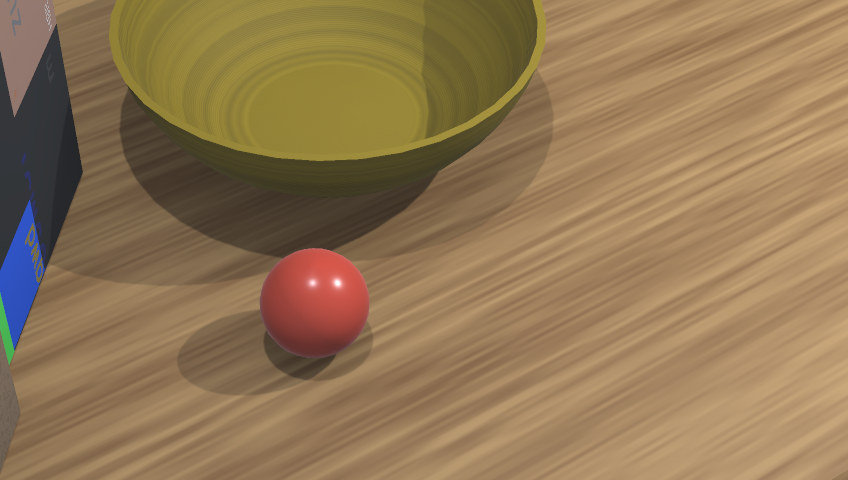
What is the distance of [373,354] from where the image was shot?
49.2 cm

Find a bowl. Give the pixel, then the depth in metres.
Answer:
(327, 84), 0.584 metres

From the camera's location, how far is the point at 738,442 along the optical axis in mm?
470

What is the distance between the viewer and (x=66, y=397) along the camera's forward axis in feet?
1.566

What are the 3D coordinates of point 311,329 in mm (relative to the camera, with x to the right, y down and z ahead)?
(-34, 27, 469)

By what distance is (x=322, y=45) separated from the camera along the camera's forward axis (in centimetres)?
59.9

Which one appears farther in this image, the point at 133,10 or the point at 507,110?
the point at 133,10

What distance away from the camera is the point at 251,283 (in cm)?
51.4

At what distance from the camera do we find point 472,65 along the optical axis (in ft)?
1.887

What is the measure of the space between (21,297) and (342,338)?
10.5cm

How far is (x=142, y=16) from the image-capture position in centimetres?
55.7

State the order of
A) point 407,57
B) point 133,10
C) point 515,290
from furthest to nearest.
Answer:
1. point 407,57
2. point 133,10
3. point 515,290

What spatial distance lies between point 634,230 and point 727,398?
78mm

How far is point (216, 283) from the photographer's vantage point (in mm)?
514

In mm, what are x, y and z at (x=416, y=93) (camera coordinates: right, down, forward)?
(-3, -55, 581)

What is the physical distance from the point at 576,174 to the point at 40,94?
18.8 cm

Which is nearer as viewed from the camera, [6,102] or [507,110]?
[6,102]

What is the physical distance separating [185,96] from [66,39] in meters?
0.076
